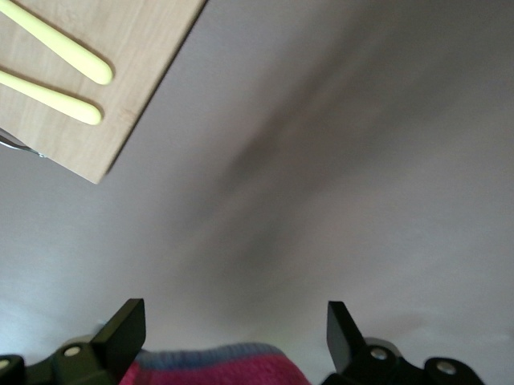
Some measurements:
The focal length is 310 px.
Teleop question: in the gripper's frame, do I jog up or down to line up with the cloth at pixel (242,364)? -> Move the gripper down.
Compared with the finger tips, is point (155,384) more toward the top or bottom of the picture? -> Point (155,384) is nearer the bottom of the picture than the finger tips.
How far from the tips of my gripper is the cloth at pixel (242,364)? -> That's about 4.6 centimetres.
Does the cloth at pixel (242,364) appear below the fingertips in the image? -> Yes.
